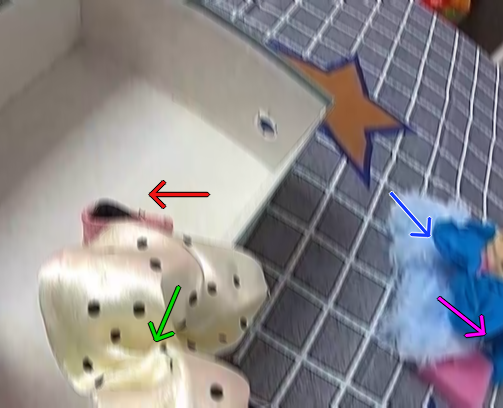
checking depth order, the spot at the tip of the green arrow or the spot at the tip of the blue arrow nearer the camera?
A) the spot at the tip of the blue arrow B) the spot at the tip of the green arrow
B) the spot at the tip of the green arrow
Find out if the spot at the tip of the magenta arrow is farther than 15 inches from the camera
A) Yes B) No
B) No
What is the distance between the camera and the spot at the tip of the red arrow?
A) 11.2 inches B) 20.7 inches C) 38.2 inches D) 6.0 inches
A) 11.2 inches
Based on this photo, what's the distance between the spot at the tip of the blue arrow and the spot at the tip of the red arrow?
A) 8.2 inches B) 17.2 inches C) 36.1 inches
A) 8.2 inches
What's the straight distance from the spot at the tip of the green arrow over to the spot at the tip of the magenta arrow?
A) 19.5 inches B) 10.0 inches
B) 10.0 inches
